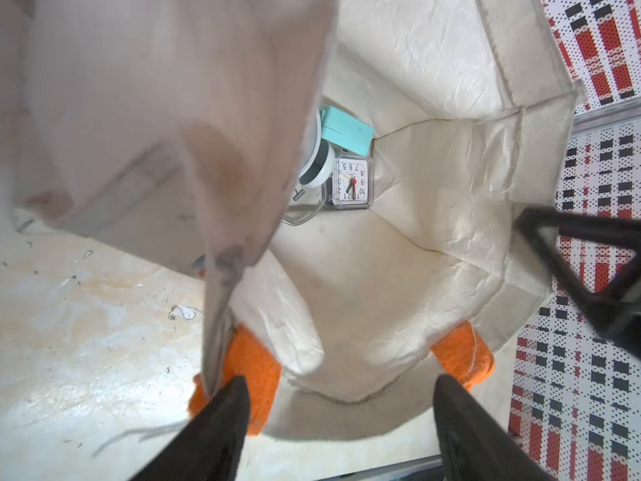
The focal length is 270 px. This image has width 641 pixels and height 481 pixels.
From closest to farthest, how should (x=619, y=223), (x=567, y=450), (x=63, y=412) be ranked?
(x=619, y=223) < (x=63, y=412) < (x=567, y=450)

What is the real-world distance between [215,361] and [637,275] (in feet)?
0.675

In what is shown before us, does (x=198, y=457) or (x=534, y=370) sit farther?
(x=534, y=370)

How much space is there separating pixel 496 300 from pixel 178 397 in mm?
284

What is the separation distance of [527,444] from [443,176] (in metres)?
0.711

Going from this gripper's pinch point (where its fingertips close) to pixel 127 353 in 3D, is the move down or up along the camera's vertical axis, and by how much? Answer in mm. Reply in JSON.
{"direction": "down", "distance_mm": 37}

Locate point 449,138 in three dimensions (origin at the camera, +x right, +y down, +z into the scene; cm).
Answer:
(11.9, -8.8, 23.9)

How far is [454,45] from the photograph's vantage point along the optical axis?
171 millimetres

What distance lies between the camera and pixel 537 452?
0.579 metres

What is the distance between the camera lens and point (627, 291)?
132 millimetres

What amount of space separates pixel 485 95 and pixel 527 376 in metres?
0.722

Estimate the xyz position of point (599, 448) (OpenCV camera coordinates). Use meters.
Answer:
(0.558, 0.389, 0.501)

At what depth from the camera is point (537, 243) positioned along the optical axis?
17.6cm

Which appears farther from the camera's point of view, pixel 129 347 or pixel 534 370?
pixel 534 370

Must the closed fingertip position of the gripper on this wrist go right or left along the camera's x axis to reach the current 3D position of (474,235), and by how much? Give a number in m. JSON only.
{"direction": "right", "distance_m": 0.124}

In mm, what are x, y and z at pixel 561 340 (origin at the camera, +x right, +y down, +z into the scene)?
(565, 220, 593)

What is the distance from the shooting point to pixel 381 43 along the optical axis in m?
0.188

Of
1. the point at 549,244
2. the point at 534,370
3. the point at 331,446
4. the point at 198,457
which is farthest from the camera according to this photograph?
the point at 534,370

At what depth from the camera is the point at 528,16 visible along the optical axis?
0.145m

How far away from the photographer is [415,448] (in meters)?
0.416

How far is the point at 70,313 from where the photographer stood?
21.7cm

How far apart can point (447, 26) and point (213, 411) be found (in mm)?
223

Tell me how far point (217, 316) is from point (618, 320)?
19.6 cm

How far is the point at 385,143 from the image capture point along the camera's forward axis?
322 mm

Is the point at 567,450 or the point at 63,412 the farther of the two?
the point at 567,450

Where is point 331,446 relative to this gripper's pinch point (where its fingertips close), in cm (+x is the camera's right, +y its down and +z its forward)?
(0.7, 18.9, 24.1)

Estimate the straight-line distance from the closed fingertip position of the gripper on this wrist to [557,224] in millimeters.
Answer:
171
